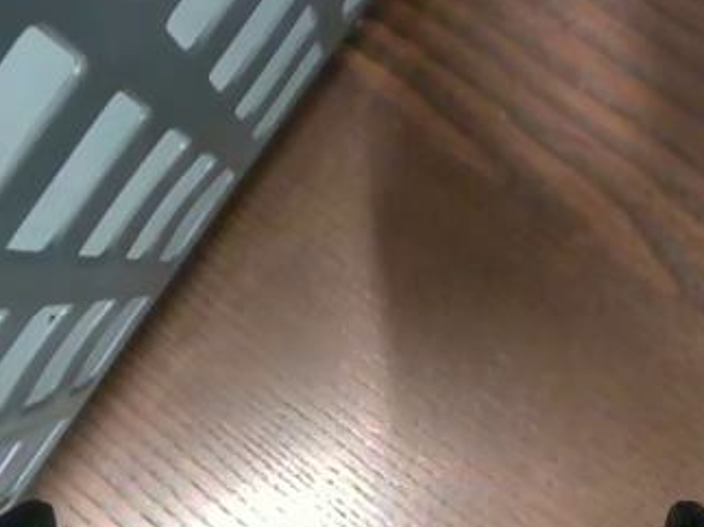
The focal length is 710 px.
Pixel (650,262) appears at a camera distance of 0.21 m.
From the viewpoint of this photo, pixel (498,393) is 0.21 m away.
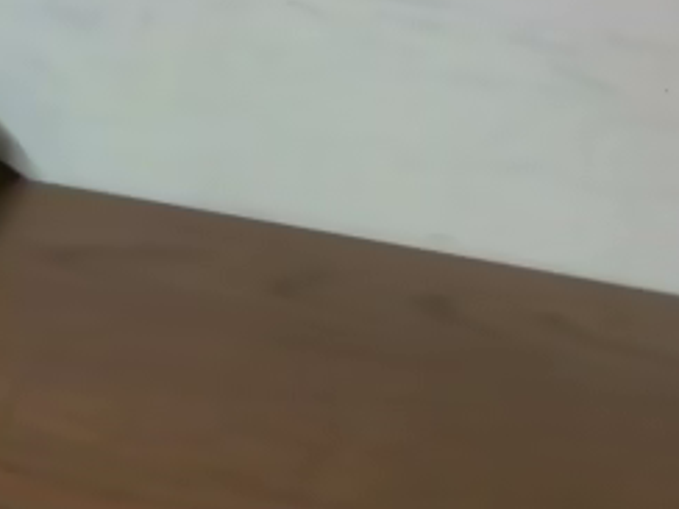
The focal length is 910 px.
Pixel (332,176) appears at a camera distance of 0.61 m.
From the viewpoint of this photo, pixel (226,271) is 0.54 m away.
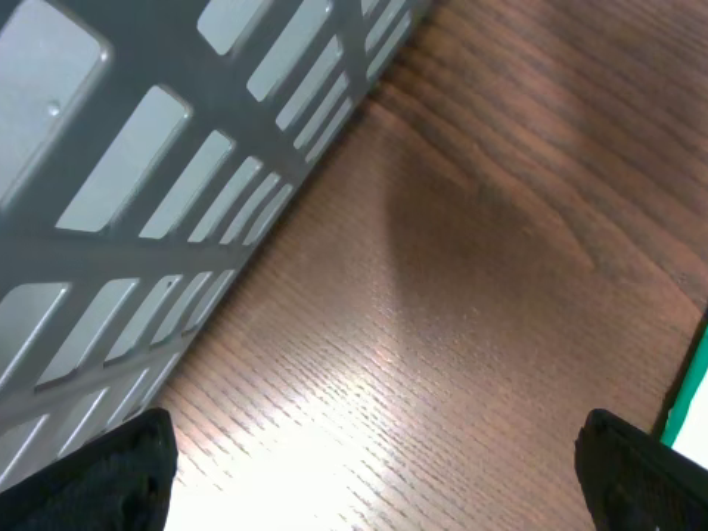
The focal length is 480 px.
Pixel (549,123) appears at a camera distance of 0.21 m.
From the viewpoint of this photo, pixel (629,105) is 0.20 m away.
